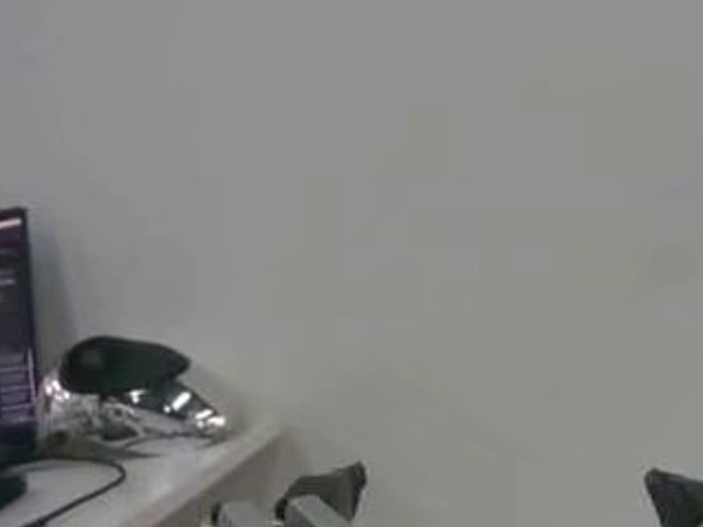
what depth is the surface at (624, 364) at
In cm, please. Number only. 67.2
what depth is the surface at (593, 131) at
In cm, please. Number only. 68.6
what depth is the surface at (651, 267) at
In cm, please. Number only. 66.6
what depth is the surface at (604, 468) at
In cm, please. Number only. 67.6
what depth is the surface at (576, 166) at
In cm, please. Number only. 69.0
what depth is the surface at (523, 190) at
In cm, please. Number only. 70.6
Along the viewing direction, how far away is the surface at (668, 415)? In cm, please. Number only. 65.8
